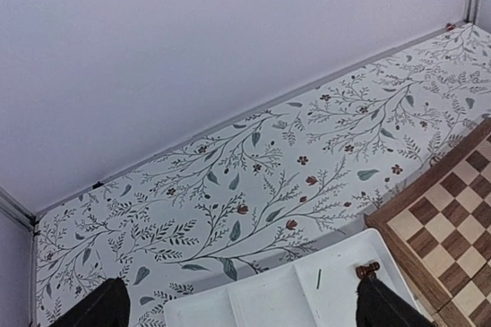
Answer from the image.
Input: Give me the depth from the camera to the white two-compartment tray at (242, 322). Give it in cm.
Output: 31.3
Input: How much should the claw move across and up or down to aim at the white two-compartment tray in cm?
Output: right: 0.0 and down: 23.4
